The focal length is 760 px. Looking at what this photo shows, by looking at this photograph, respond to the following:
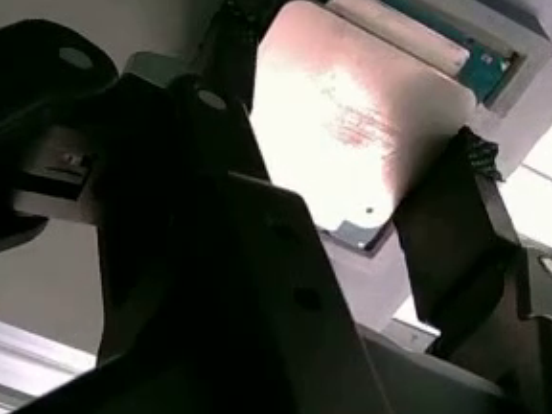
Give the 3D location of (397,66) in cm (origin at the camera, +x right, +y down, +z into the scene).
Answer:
(2.3, -2.6, 13.9)

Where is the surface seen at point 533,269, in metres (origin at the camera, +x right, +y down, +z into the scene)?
(0.039, 0.009, 0.116)

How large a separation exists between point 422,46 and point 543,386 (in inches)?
2.79

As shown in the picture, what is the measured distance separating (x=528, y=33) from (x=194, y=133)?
2.86 inches

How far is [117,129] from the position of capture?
0.107 m

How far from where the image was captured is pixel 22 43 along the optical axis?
10.3 centimetres

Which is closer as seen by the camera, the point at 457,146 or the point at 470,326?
the point at 470,326

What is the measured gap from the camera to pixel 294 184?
15.4 centimetres

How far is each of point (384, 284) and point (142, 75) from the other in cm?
9.2

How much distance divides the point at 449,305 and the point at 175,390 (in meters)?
0.069

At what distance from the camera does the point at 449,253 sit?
0.135 metres

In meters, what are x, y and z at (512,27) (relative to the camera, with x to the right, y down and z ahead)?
(0.044, -0.033, 0.138)

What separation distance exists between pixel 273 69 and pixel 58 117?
1.99 inches

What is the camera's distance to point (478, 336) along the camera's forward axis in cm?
11.4

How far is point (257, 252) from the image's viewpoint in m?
0.082

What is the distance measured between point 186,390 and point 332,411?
0.015 m

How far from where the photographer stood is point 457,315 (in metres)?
0.125

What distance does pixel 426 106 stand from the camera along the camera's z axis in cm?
14.4

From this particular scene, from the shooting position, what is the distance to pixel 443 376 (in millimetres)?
89
